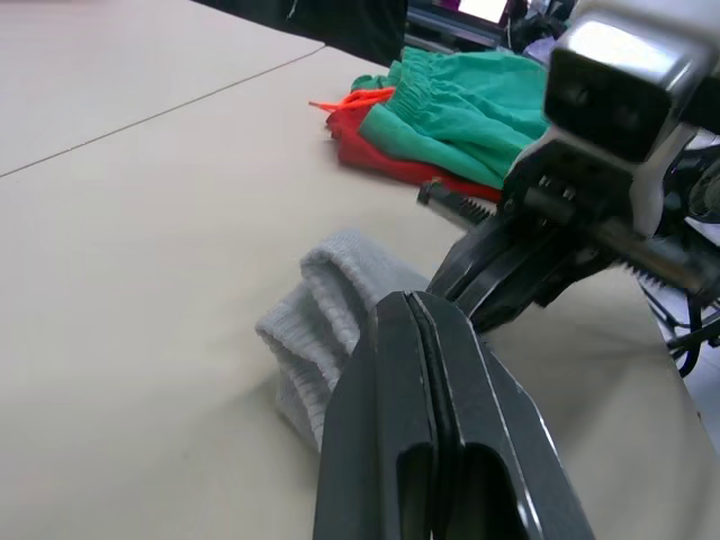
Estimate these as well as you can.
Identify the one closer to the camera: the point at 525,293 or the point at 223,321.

I'd say the point at 525,293.

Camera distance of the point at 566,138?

That's 16.3 centimetres.

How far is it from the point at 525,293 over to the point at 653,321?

My estimate is 21.1 centimetres.

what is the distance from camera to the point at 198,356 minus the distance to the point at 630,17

by 4.0 centimetres

